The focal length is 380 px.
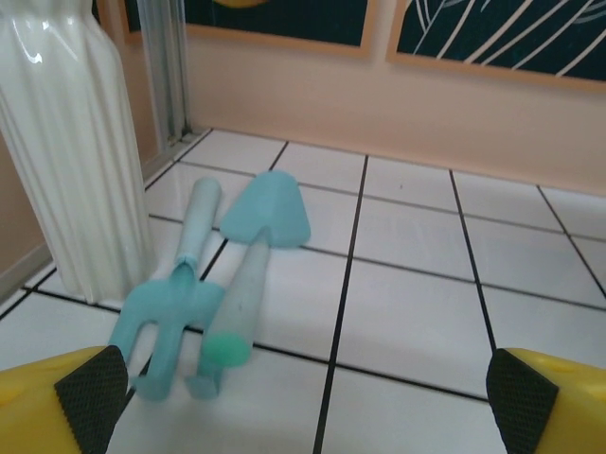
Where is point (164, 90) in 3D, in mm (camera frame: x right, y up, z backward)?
(-175, 178, -476)

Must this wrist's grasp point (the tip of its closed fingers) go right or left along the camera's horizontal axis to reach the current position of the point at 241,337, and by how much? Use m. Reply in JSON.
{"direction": "left", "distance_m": 0.032}

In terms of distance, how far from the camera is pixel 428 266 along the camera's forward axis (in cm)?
29.8

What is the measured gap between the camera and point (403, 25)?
408mm

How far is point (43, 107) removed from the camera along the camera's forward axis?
0.164 meters

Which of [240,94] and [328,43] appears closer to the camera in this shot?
[328,43]

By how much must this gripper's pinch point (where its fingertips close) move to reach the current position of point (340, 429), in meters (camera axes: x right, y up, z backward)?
(0.018, -0.067, -0.094)

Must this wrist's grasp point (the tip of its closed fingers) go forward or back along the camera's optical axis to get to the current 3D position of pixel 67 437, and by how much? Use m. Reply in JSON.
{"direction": "back", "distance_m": 0.020}

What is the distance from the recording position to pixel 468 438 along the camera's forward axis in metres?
0.190

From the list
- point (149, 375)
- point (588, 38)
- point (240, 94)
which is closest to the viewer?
point (149, 375)

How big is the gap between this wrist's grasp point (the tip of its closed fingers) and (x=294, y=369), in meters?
0.128

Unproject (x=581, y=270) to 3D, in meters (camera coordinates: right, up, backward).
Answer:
(0.235, -0.035, -0.310)

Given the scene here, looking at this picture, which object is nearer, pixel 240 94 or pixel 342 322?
pixel 342 322

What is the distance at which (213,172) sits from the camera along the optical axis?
1.279 feet

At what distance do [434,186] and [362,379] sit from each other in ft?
0.855

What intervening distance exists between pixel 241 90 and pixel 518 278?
384mm

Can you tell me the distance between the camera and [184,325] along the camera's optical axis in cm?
22.7

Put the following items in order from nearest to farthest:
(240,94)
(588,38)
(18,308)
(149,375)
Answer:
(149,375)
(18,308)
(588,38)
(240,94)

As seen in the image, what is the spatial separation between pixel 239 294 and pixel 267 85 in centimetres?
34.0

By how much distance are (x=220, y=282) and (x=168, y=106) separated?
0.324m

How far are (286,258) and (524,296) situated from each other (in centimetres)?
18.2

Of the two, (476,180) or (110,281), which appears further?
(476,180)

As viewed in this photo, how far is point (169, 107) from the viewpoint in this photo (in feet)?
1.612

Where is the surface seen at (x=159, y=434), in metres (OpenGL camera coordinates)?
(-0.068, -0.099, -0.178)

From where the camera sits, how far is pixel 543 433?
0.074 meters

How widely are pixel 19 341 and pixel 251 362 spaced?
0.435ft

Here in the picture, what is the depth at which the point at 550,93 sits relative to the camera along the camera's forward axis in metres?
0.413
